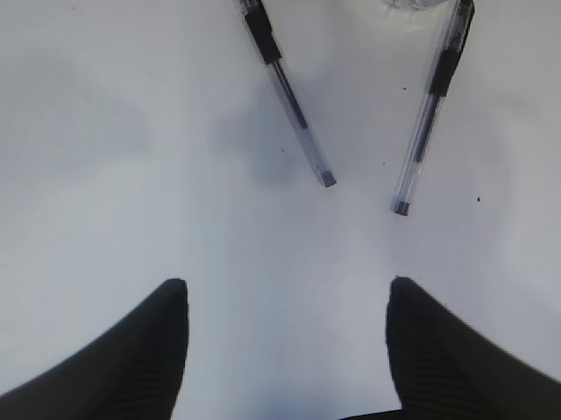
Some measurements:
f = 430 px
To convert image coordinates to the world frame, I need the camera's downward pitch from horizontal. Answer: 75°.
